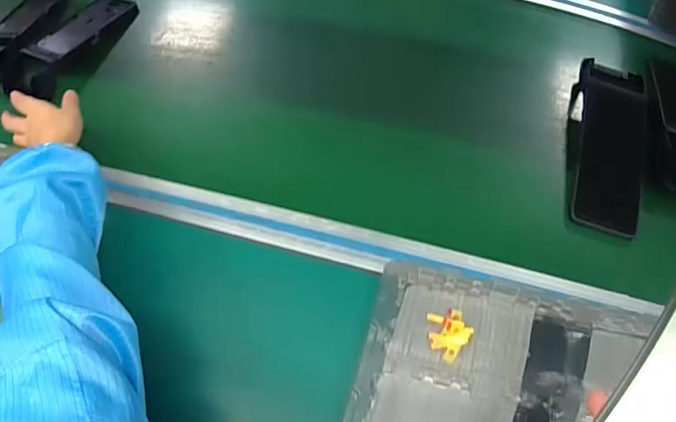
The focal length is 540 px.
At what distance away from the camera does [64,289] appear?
1.125 ft

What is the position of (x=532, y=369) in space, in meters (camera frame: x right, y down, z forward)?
(0.172, 0.134, 0.431)

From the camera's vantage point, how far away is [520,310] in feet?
1.514

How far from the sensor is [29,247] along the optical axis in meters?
0.357

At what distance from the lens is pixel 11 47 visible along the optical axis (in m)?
0.644

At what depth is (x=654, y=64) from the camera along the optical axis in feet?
2.111

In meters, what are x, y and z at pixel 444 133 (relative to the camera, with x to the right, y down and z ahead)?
(0.218, -0.156, 1.068)

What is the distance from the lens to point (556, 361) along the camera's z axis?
1.422ft

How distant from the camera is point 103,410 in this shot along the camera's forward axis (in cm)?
28.7

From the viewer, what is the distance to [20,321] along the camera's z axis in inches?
12.40

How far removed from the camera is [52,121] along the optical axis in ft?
1.630
